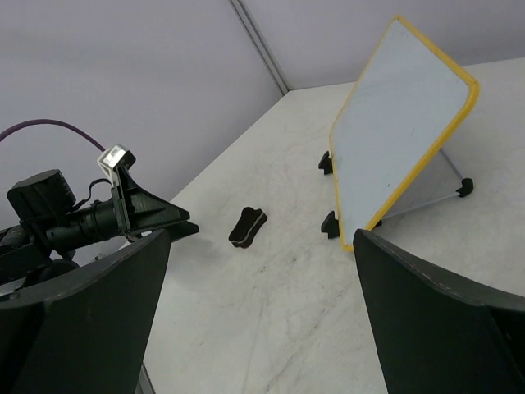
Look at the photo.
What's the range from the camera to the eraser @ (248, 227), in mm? 515 mm or so.
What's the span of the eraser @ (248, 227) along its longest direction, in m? My estimate is 0.073 m.
